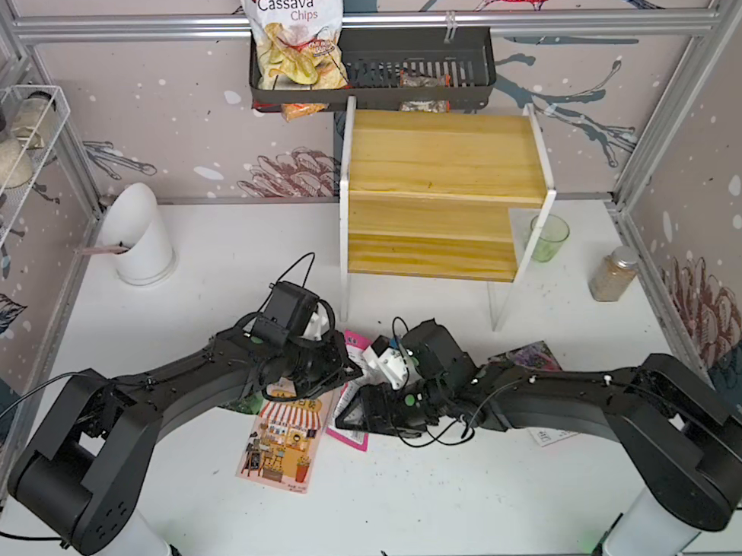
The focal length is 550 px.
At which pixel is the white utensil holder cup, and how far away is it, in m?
(131, 217), 1.060 m
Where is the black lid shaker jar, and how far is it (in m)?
(3, 156), 0.793 m
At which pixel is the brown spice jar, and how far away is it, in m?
(614, 274), 0.999 m
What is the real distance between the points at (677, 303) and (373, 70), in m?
0.76
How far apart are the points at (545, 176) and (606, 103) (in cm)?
48.4
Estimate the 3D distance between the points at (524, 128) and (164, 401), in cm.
67.9
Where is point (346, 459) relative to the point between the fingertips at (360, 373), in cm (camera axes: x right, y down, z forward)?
-2.2, 13.3, -0.7
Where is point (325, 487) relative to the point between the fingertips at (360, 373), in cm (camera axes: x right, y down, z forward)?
-5.5, 16.7, -3.3
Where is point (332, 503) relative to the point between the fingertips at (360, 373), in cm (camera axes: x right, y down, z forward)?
-4.5, 18.4, -4.7
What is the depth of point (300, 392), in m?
0.82
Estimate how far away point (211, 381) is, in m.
0.57
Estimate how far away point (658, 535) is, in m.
0.56
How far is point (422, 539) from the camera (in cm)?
80.3
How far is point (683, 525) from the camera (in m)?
0.49
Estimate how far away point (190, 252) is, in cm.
115.0
